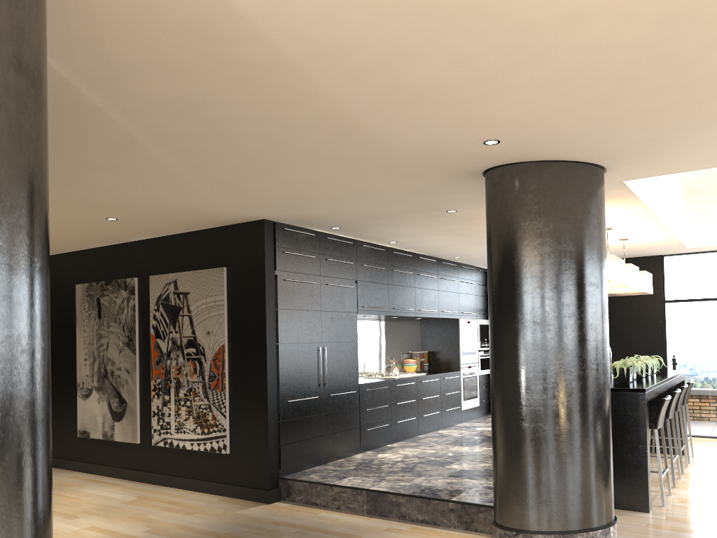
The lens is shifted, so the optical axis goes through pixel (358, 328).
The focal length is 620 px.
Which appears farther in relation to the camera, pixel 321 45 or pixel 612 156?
pixel 612 156

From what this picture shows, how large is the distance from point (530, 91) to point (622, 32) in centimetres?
60

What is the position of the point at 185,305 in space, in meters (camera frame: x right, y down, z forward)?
(-1.82, -0.24, 6.52)

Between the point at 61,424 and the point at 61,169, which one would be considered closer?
the point at 61,169

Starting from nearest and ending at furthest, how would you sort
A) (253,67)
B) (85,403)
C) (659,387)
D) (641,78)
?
(253,67) < (641,78) < (659,387) < (85,403)

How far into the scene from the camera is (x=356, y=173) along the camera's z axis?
443 cm

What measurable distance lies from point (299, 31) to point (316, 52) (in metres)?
0.18

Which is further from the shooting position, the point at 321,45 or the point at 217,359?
the point at 217,359

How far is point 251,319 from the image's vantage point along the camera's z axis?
6.05 metres

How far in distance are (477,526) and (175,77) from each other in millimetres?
3858

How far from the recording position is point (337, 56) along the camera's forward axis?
8.53ft

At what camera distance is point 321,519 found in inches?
211

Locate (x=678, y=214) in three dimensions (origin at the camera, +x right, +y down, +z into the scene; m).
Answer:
(4.12, -1.46, 7.95)

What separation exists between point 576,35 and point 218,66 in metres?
1.49

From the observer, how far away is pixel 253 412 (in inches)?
237

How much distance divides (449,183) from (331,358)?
268cm

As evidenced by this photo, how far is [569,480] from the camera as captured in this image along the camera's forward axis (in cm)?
418

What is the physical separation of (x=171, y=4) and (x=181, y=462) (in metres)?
5.27

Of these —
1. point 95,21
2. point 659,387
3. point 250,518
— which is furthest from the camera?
point 659,387

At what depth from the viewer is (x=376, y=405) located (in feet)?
24.7

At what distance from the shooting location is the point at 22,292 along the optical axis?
135 centimetres

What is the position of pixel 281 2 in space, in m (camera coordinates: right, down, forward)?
(-0.27, -1.15, 2.18)

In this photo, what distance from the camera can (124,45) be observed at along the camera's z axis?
2469 millimetres
